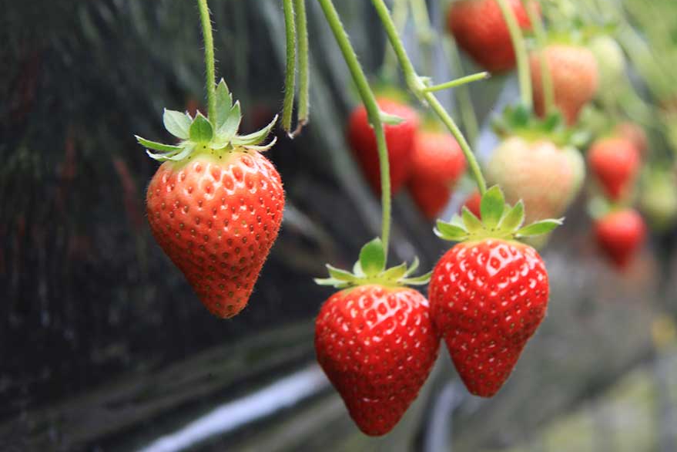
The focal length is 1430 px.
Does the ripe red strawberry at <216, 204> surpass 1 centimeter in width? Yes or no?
yes
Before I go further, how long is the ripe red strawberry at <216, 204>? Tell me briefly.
Probably 5.4 centimeters.
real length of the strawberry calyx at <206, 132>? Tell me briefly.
Around 3.3 centimeters, longest side.
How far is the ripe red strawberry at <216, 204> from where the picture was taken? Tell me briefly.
The ripe red strawberry at <216, 204> sits about 32.9 centimeters away.
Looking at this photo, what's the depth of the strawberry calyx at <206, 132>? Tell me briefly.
Somewhere near 33.3 centimeters.
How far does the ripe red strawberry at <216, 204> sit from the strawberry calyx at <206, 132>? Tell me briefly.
They're about 1.7 centimeters apart.
